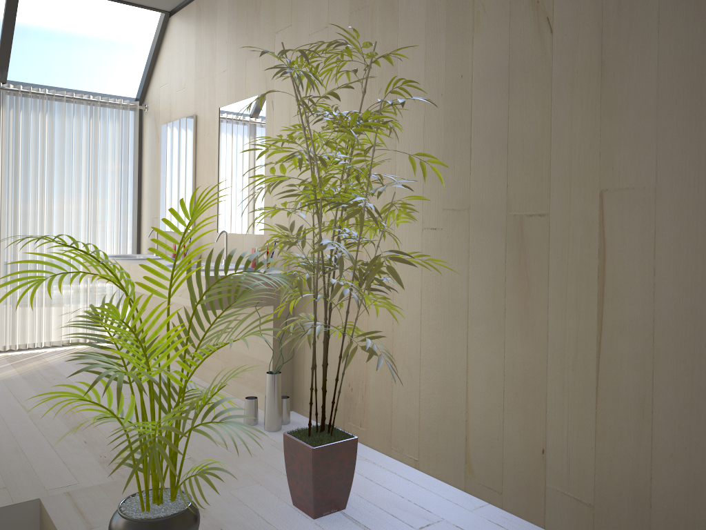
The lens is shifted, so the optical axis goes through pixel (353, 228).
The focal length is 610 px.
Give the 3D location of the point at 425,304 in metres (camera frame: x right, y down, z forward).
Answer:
(0.31, 0.32, 2.60)

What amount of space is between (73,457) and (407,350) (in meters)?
1.55

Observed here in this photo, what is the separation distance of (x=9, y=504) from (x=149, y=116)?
371 cm

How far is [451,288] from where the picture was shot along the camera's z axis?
8.13 ft

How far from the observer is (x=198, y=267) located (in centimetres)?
194

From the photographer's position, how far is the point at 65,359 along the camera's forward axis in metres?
4.60

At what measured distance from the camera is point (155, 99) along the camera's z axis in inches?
205

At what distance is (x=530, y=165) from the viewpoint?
218 centimetres

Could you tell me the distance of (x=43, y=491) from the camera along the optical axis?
7.69ft

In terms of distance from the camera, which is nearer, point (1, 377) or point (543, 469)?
point (543, 469)

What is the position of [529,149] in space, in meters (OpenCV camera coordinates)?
(0.63, -0.28, 2.19)

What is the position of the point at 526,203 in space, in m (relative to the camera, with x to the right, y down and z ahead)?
(0.62, -0.09, 2.19)

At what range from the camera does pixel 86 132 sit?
509 cm

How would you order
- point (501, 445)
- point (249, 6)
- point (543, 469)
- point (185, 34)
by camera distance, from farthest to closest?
1. point (185, 34)
2. point (249, 6)
3. point (501, 445)
4. point (543, 469)

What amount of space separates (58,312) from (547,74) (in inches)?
172

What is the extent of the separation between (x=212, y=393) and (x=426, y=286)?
109 cm

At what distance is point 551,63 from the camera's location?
2.12 metres

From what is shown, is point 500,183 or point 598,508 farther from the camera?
point 500,183

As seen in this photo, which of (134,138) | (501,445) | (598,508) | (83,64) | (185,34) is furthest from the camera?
(83,64)

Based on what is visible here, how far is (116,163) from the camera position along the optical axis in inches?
208

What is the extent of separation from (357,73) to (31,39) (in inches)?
535

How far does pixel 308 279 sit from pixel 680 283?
1.18 meters

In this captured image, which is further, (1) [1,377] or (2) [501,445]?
(1) [1,377]
